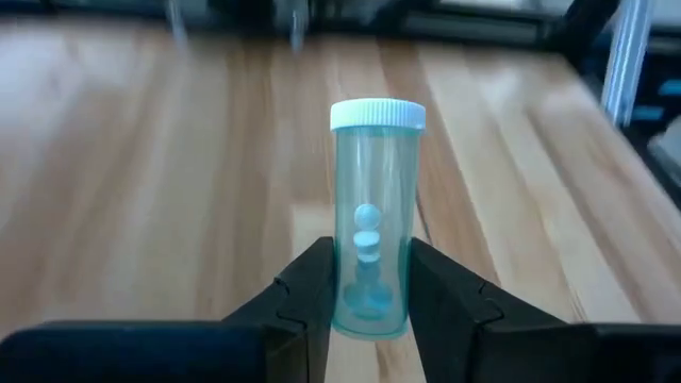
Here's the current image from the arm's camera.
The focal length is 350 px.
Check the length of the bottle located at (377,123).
63 mm
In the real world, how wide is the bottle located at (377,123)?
21 mm
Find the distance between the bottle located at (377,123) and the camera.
88 mm
